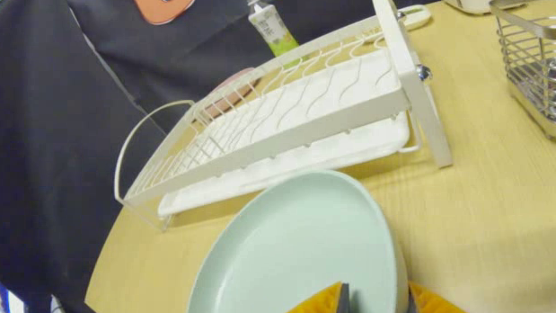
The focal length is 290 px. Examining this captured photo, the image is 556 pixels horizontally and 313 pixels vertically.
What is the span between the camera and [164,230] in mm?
430

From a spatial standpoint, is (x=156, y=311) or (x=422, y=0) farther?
(x=422, y=0)

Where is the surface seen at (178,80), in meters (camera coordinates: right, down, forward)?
(-0.396, -0.317, 1.011)

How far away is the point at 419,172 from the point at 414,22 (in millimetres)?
462

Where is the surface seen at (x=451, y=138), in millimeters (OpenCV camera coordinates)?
(146, -19, 216)

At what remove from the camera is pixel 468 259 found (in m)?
0.13

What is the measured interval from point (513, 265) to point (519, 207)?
48mm

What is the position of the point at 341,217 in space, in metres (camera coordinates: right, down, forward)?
(0.041, 0.046, 0.183)

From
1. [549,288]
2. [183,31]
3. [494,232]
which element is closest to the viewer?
[549,288]

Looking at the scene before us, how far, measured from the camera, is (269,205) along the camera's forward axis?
241 millimetres

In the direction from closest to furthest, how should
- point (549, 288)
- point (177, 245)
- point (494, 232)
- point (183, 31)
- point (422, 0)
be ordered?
point (549, 288) → point (494, 232) → point (177, 245) → point (422, 0) → point (183, 31)

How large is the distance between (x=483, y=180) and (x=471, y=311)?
10.9 centimetres

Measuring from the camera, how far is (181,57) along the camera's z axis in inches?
37.18

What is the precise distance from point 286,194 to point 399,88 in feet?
0.41

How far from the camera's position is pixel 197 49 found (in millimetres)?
917

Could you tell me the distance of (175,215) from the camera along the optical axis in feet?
1.44

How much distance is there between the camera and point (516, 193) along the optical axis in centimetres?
14.0

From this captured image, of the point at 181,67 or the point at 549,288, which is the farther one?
the point at 181,67

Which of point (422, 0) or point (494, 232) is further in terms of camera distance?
point (422, 0)

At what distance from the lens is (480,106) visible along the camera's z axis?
223mm

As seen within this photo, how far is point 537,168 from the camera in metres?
0.14

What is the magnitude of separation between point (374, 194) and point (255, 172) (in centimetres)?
14.1

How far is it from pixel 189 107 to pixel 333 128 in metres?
0.98
